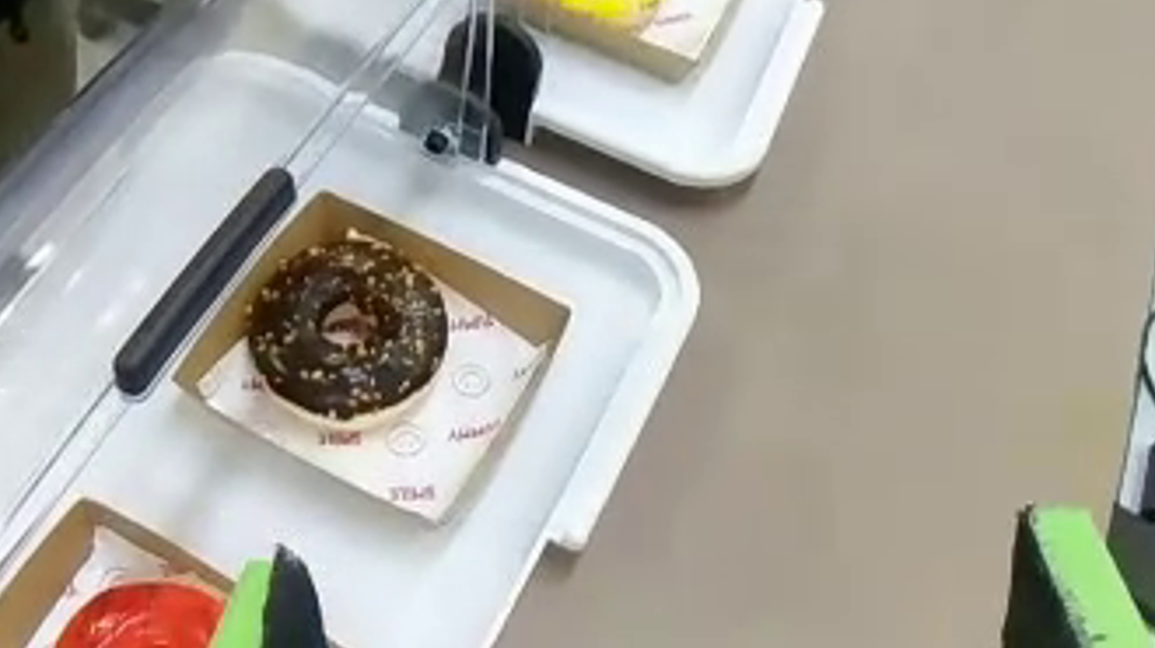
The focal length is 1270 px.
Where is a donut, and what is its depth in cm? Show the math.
Pixel: (344, 324)
Endpoints: (259, 374), (435, 286)
Apparent size = √((435 - 259)² + (374 - 286)²) = 197 px
Physical size ≈ 9.1 cm
Depth = focal length · physical size / apparent size = 1270 · 9.1 / 197 = 58.7 cm
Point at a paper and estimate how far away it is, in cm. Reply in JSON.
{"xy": [414, 460], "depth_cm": 56.9}
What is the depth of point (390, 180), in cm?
66.4
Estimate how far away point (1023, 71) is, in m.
0.805
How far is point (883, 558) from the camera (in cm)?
57.5
